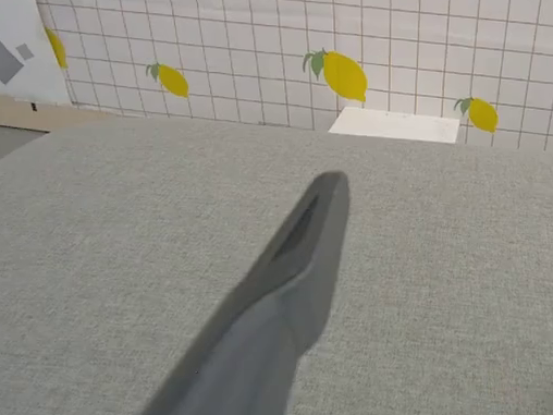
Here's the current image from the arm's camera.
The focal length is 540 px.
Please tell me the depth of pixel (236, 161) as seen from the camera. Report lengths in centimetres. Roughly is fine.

About 45 cm

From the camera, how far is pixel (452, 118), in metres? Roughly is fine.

About 0.94 m

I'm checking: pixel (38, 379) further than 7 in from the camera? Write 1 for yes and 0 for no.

1

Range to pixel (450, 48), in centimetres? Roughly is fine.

About 86 cm

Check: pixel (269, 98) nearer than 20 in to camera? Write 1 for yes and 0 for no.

0

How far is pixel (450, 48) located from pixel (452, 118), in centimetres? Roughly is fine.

About 14 cm

